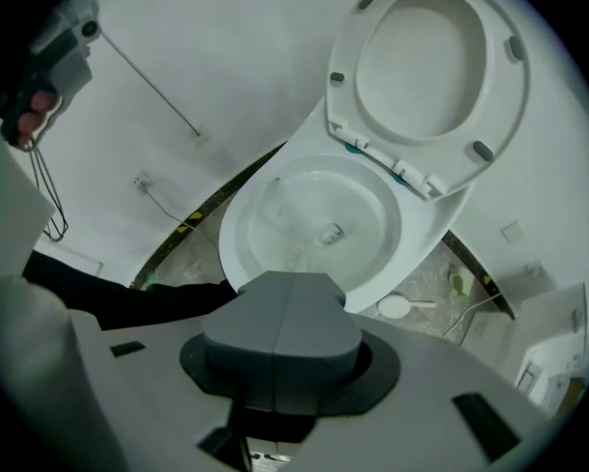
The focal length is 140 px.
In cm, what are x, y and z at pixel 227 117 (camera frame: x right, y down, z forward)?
(-31.8, -57.1, 54.8)

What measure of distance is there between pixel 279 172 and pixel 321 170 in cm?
12.4

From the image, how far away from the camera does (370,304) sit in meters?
0.202

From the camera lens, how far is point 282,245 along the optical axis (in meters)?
0.395

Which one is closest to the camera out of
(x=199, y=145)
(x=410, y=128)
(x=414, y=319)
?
(x=410, y=128)

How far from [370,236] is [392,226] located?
0.069 meters

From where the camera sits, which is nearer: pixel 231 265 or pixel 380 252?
pixel 231 265

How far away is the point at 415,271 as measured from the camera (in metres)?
0.559

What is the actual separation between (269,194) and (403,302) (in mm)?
643

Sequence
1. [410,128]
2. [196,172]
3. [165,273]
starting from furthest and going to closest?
1. [165,273]
2. [196,172]
3. [410,128]

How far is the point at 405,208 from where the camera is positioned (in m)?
0.251

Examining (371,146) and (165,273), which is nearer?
(371,146)

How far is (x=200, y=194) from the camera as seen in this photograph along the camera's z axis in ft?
2.343

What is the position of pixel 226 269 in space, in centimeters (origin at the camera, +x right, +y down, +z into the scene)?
(-12.5, 6.2, 24.8)

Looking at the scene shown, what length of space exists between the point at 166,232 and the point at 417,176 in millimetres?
1088

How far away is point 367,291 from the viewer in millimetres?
209

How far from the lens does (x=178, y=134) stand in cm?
45.0

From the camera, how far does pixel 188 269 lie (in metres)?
0.707

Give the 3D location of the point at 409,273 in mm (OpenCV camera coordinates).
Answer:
(197, 64, 208)

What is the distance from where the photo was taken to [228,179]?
0.788 metres

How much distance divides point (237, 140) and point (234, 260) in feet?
2.359

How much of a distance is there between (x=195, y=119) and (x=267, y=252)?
2.183ft
